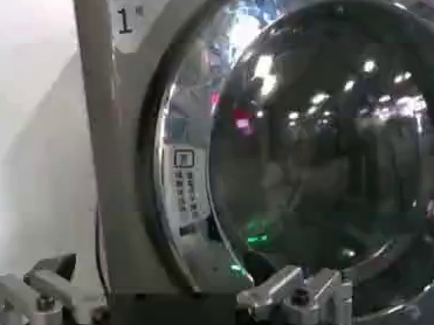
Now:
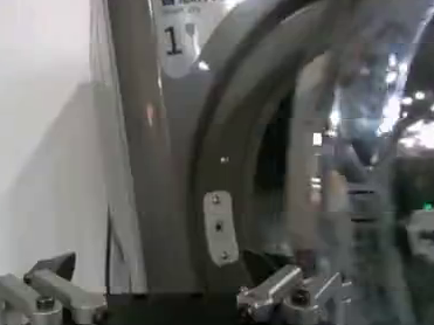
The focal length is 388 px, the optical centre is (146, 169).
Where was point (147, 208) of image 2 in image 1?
[103, 164]
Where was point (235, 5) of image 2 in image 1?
out of view
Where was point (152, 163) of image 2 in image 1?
[107, 126]
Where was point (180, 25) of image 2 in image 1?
[131, 7]
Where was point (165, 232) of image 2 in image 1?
[117, 183]
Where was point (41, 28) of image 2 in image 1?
out of view
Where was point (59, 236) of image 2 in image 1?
[52, 195]
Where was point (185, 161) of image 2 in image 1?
[133, 125]
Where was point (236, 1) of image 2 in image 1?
out of view
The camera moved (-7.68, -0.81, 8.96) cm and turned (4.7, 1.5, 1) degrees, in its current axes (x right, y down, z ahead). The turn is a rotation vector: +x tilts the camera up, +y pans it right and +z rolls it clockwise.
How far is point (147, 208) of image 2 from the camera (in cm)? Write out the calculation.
Same point in image 1: (103, 164)
Lens distortion: small
Without the rotation = (103, 164) rotated by (-4.7, -1.5, -1) degrees = (93, 197)
Parallax in x = 93 - 147 = -54 px
Pixels from centre = 93 - 146 = -53 px
Depth = (focal length * move right - pixels from centre * move ahead) / parallax = (388 * (-7.68) - (-53) * 8.96) / (-54) = (-2979.84 - (-474.88)) / (-54) = -2504.96 / (-54) = 46.4 cm
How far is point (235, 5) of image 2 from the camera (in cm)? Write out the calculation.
Same point in image 1: out of view, so can't triangulate
Depth: about 45.2 cm
